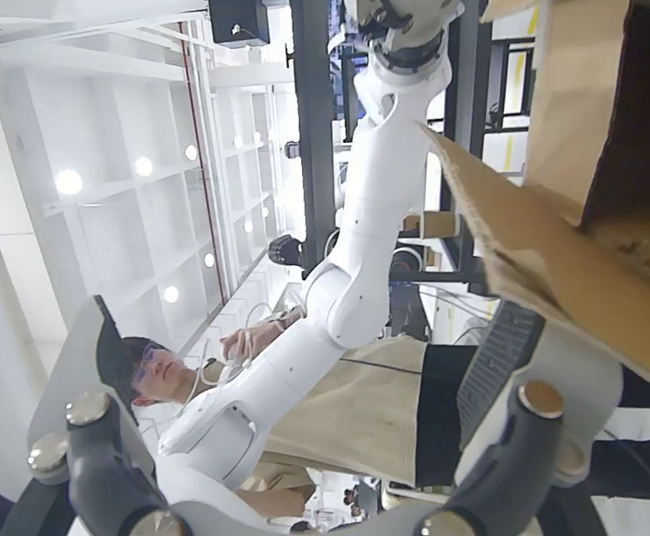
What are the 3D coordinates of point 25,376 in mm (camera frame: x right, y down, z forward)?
(-2645, 986, 3383)

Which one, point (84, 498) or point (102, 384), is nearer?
point (84, 498)

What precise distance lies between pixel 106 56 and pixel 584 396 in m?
4.87

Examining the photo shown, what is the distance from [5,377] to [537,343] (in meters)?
4.37

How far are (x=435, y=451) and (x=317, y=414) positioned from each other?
0.29 m

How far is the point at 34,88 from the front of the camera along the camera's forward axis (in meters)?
3.20

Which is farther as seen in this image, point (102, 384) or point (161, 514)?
point (102, 384)

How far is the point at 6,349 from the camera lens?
3269 millimetres

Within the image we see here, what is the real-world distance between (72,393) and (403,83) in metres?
0.41

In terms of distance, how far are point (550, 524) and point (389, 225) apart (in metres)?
0.46

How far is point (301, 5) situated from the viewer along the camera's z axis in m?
0.72

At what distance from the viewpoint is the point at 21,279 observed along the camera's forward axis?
3167 mm

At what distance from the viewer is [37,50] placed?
10.448ft

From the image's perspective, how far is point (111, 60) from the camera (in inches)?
152.56

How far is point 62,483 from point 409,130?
1.505 feet

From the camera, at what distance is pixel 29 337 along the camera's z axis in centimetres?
335.2

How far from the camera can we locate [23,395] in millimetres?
3380

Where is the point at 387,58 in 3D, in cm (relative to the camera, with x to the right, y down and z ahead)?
(5.7, -19.5, 37.2)

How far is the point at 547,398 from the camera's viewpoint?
0.07 meters

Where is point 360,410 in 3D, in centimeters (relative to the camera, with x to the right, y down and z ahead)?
(7.6, 35.8, 96.5)
